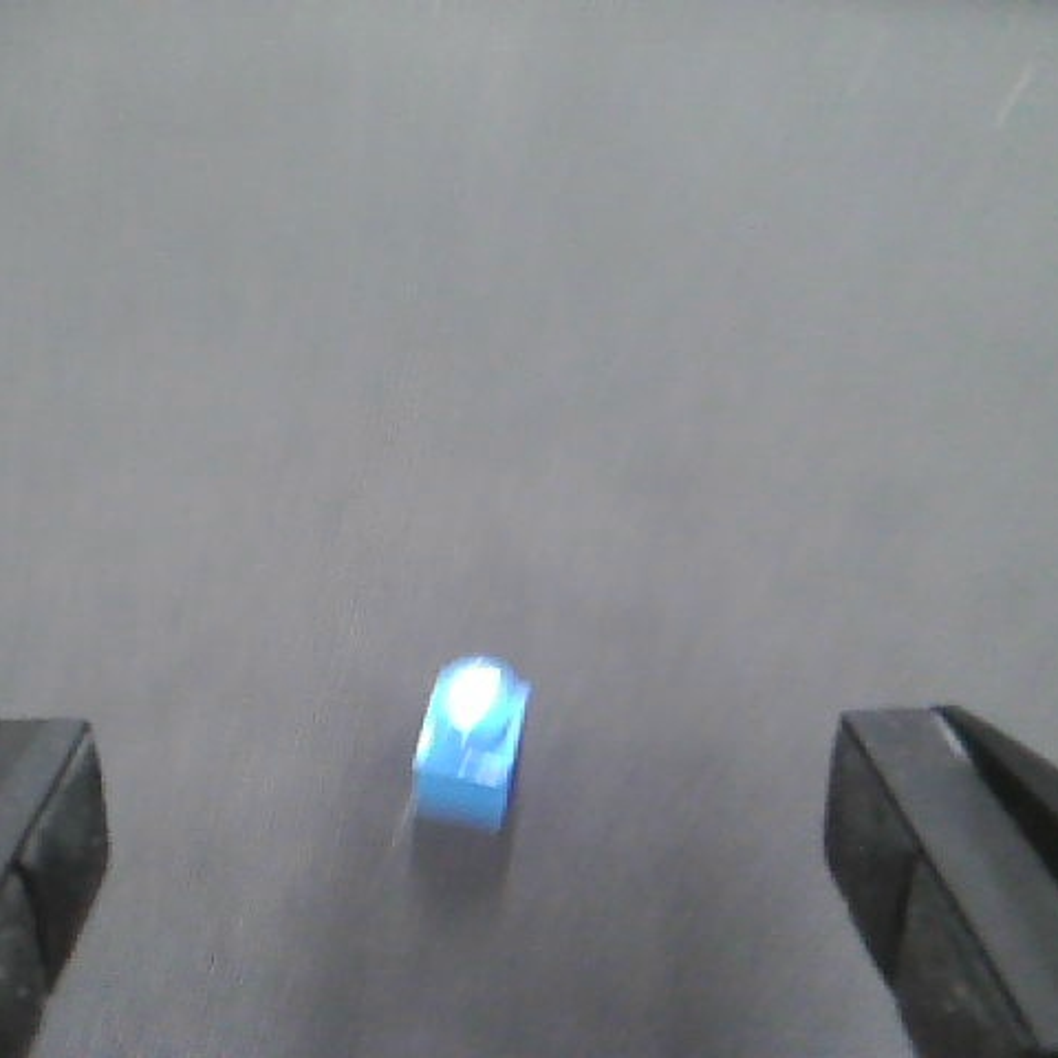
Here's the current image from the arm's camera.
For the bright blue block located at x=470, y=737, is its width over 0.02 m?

yes

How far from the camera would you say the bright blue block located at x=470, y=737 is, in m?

Estimated at 0.357 m.

